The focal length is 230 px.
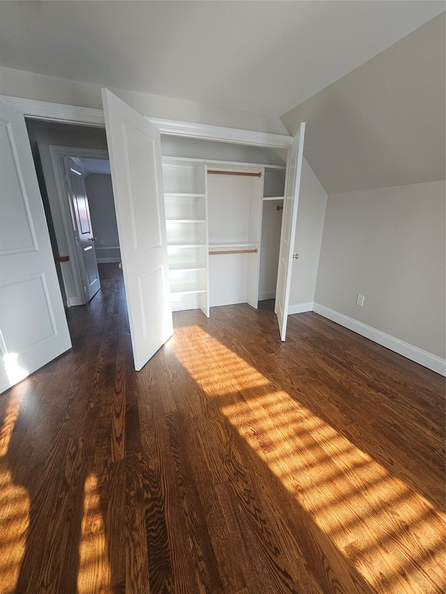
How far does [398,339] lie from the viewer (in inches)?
92.4

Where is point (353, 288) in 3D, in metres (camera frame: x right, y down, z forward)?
(1.54, -0.10, 2.77)

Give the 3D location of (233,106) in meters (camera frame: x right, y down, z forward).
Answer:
(0.10, -1.88, 2.32)

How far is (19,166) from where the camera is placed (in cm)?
181

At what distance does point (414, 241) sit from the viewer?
2.14 meters

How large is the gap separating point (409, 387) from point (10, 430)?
291 cm

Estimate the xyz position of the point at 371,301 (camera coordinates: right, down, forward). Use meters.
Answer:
(1.63, 0.05, 2.57)

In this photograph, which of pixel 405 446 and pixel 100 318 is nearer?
pixel 405 446

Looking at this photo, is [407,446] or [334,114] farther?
[334,114]

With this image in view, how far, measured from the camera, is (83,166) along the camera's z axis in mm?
5562

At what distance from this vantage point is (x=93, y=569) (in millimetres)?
910

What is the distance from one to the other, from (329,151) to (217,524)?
3.09m

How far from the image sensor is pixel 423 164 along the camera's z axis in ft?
6.22

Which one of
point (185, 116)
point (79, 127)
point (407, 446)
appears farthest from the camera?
point (79, 127)

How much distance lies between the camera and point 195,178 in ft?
9.74

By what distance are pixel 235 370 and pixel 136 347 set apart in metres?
0.88

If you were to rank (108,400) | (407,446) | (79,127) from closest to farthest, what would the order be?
(407,446) < (108,400) < (79,127)

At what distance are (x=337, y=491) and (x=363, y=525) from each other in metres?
0.15

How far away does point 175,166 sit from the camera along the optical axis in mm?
2861

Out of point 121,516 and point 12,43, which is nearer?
point 121,516

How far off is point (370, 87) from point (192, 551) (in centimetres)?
293

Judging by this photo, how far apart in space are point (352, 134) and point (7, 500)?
11.2 ft

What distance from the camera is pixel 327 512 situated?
1094 mm
